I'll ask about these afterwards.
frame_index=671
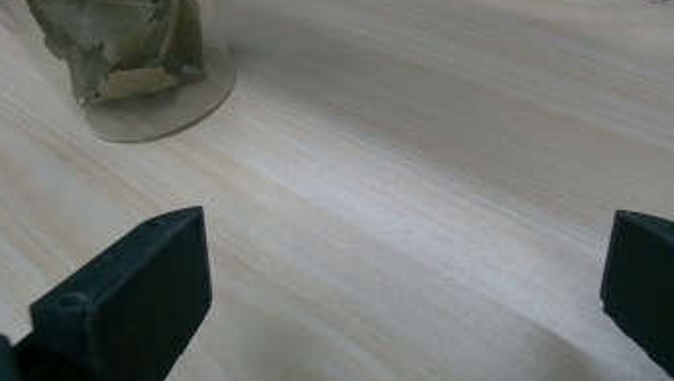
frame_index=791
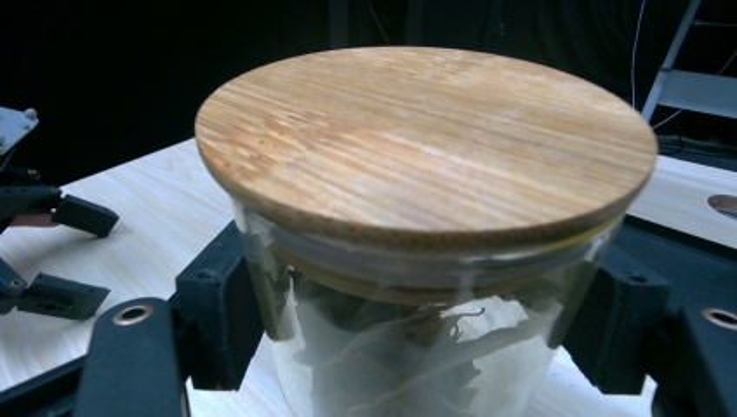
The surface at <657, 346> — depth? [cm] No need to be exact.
From where the picture was taken, the surface at <657, 346> is about 7cm away.

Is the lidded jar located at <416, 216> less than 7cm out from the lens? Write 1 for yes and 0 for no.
1

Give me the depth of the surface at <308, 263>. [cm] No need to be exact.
The depth of the surface at <308, 263> is 5cm.

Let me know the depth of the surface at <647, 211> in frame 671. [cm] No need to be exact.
The surface at <647, 211> in frame 671 sits 12cm from the camera.

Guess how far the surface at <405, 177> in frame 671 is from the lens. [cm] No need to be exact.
The estimated depth of the surface at <405, 177> in frame 671 from the camera is 14cm.

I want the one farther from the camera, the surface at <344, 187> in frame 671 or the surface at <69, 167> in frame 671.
As for the surface at <344, 187> in frame 671 and the surface at <69, 167> in frame 671, the farther away is the surface at <69, 167> in frame 671.

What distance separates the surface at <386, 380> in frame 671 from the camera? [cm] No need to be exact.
Measured from the camera, the surface at <386, 380> in frame 671 is 10cm away.

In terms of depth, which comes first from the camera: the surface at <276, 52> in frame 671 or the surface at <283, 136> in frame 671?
In the comparison between the surface at <276, 52> in frame 671 and the surface at <283, 136> in frame 671, the closer to the camera is the surface at <283, 136> in frame 671.

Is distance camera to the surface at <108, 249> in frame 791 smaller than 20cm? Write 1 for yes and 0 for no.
0

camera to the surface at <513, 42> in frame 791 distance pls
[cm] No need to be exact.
In camera coordinates, the surface at <513, 42> in frame 791 has a depth of 204cm.

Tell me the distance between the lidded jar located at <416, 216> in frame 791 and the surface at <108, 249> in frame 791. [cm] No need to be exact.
The Euclidean distance from the lidded jar located at <416, 216> in frame 791 to the surface at <108, 249> in frame 791 measures 34cm.

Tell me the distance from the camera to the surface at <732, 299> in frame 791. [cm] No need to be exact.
The distance from the camera to the surface at <732, 299> in frame 791 is 23cm.

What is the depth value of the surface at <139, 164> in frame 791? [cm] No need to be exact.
The scene depth at the surface at <139, 164> in frame 791 is 43cm.

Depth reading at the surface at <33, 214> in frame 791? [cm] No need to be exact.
From where the picture was taken, the surface at <33, 214> in frame 791 is about 28cm away.

